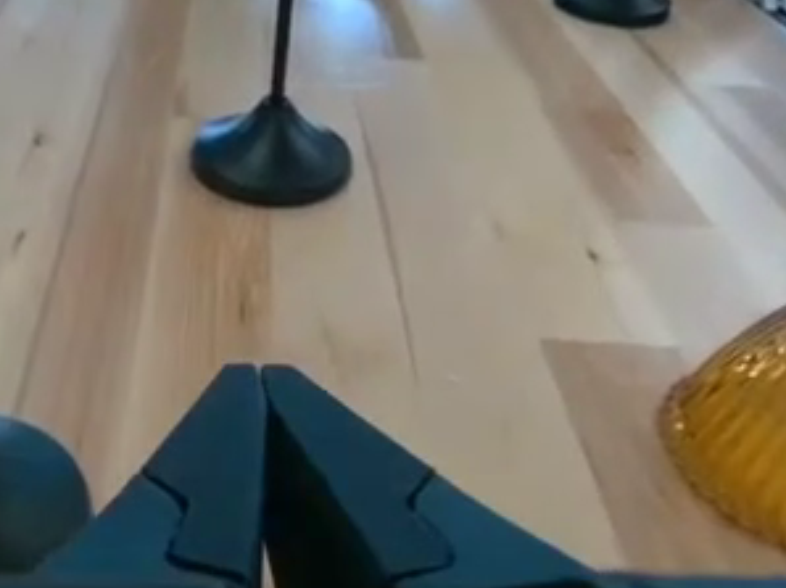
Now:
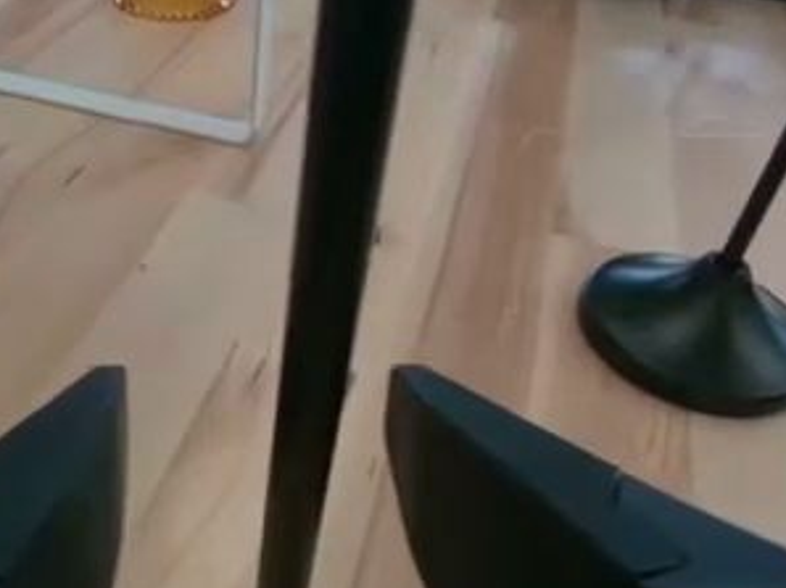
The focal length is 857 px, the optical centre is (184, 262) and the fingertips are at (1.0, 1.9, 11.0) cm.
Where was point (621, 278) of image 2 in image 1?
[217, 130]
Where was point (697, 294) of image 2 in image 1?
[263, 124]
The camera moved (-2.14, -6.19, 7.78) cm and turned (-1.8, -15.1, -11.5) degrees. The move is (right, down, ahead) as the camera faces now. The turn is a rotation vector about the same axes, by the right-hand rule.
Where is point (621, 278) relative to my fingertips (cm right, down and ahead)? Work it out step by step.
In image 1: (217, 130)
Lens distortion: small
Without the rotation = (217, 130) rotated by (1.8, 15.1, 11.5) degrees = (481, 128)
Shift in y = 128 - 278 = -150 px
Pixels from centre = 128 - 262 = -134 px
Depth = (focal length × move down - pixels from centre × move ahead) / shift = (857 × (-6.19) - (-134) × 7.78) / (-150) = (-5304.83 - (-1042.52)) / (-150) = -4262.31 / (-150) = 28.4 cm
Right of the camera = (x - centre x) × depth / focal length = (621 - 184) × 28.4 / 857 = 14.5 cm
Down from the camera = (y - centre y) × depth / focal length = (278 - 262) × 28.4 / 857 = 0.5 cm
From the fingertips = (right, down, depth) - fingertips = (14.5, 0.5, 28.4) - (1.0, 1.9, 11.0) = (13.5, -1.4, 17.4) cm
Between the fingers? no
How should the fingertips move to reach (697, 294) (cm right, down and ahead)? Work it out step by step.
In image 1: (263, 124)
Lens distortion: small
Without the rotation = (263, 124) rotated by (1.8, 15.1, 11.5) degrees = (533, 130)
Shift in x = 533 - 697 = -164 px
Pixels from centre = 533 - 184 = 349 px
Depth = (focal length × move right - pixels from centre × move ahead) / shift = (857 × (-2.14) - 349 × 7.78) / (-164) = (-1833.98 - 2715.22) / (-164) = -4549.2 / (-164) = 27.7 cm
Right of the camera = (x - centre x) × depth / focal length = (697 - 184) × 27.7 / 857 = 16.6 cm
Down from the camera = (y - centre y) × depth / focal length = (294 - 262) × 27.7 / 857 = 1.0 cm
From the fingertips = (right, down, depth) - fingertips = (16.6, 1.0, 27.7) - (1.0, 1.9, 11.0) = (15.6, -0.9, 16.7) cm
Between the fingers? no
